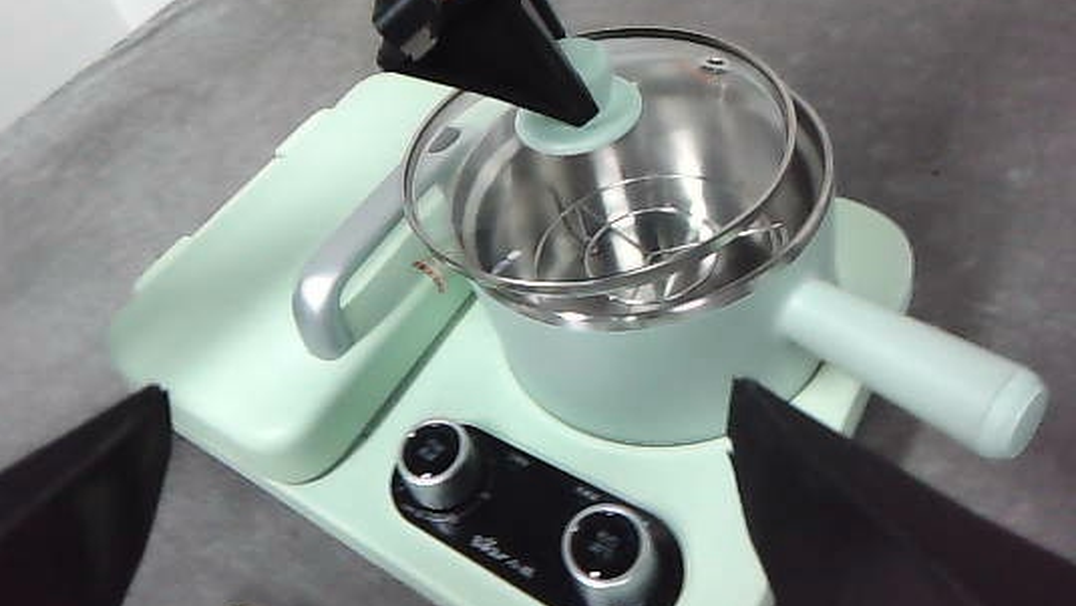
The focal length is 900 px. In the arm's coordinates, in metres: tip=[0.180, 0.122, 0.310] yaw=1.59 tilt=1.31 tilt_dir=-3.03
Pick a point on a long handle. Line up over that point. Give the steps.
Long handle: at (970, 393)
Spot straight below the gripper: below the image
Error right in the image ≈ 0.113 m
Error up in the image ≈ 0.109 m
Image right, in the arm's axes = (cos(yaw), sin(yaw)) = (cos(1.59), sin(1.59)) = (-0.019, 1.000)
Image up, in the arm's axes = (-sin(yaw), cos(yaw)) = (-1.000, -0.019)
Move = error right × image right + error up × image up = 0.113 × (-0.019, 1.000) + 0.109 × (-1.000, -0.019) = (-0.111, 0.111) m
Target = tip + move = (0.180, 0.122) + (-0.111, 0.111) = (0.069, 0.233) m
Distance to move = √((-0.111)² + 0.111²) = 0.157 m
Lined up to begin with (within 0.02 m)? 0.157 ≥ 0.02, so no
